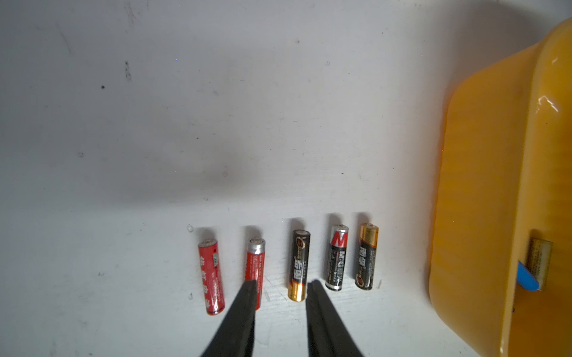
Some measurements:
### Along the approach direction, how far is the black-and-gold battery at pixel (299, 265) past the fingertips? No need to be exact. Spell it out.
forty-four millimetres

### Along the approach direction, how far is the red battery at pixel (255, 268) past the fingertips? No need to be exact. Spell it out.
thirty-nine millimetres

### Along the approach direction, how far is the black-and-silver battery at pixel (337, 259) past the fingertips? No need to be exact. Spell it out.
fifty millimetres

